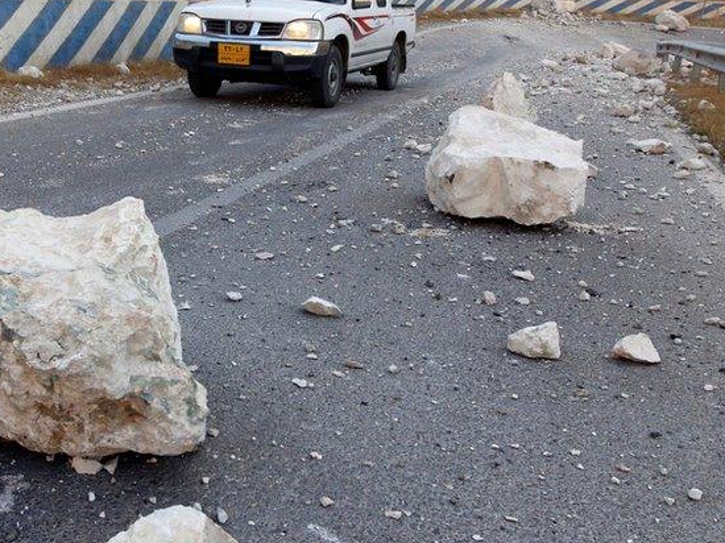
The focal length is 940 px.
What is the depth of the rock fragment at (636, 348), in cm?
381.7
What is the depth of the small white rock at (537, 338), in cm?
383.6
